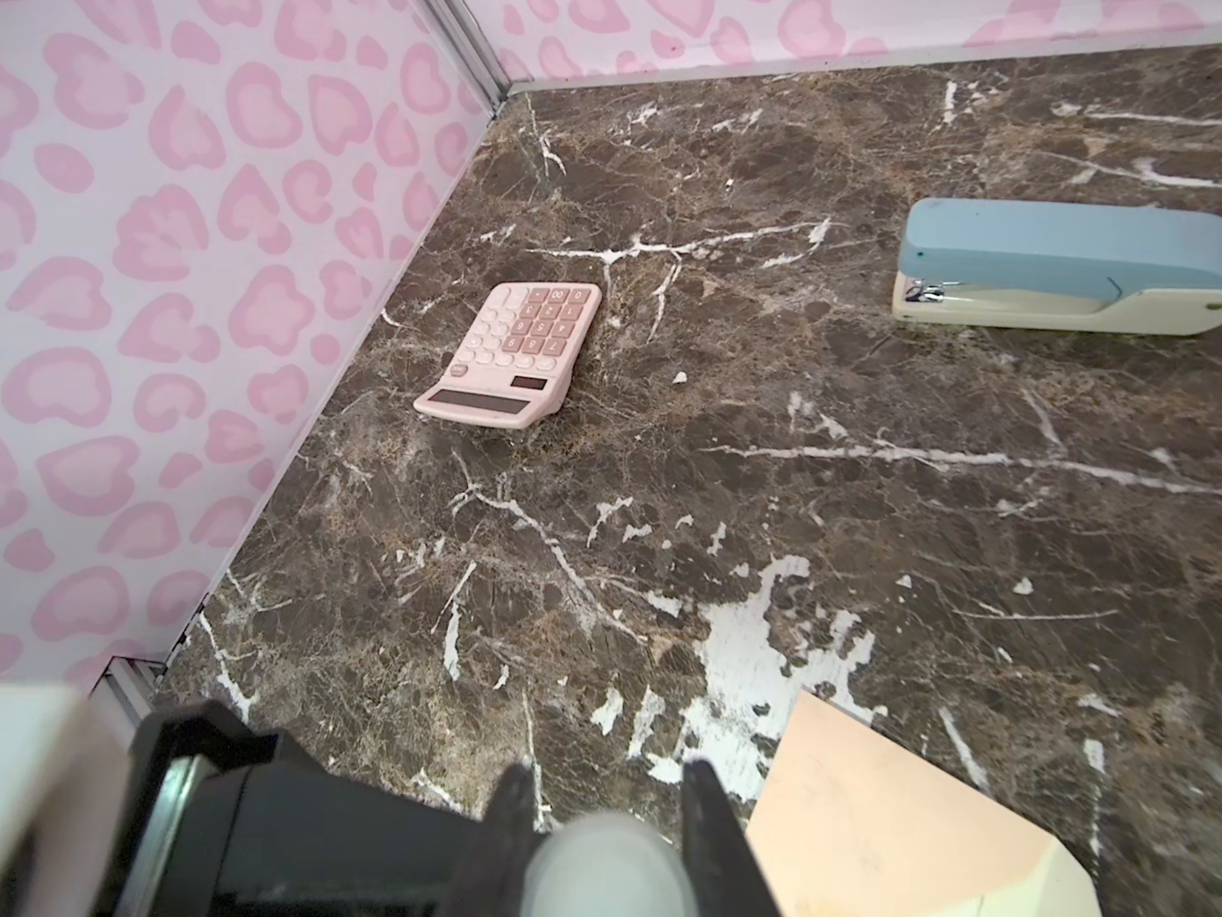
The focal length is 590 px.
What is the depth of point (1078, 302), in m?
0.313
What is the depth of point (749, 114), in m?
0.518
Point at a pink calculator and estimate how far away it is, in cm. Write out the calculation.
Position in the image: (503, 384)
Edges: (473, 424), (570, 283)
Apparent span = √((570 − 473)² + (424 − 283)²) = 171 px
Actual span ≈ 14.2 cm
Depth = focal length × actual span / apparent span = 590 × 14.2 / 171 = 49.0 cm
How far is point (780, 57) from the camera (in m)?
0.548
